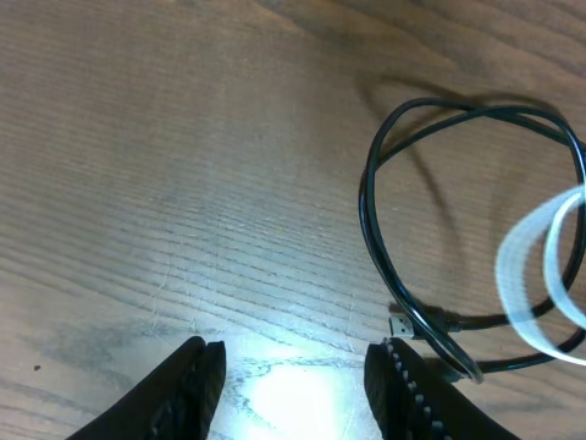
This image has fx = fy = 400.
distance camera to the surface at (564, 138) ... 22.2cm.
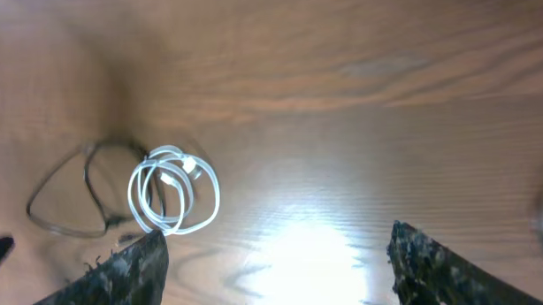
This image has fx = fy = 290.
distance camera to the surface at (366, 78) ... 31.6cm.
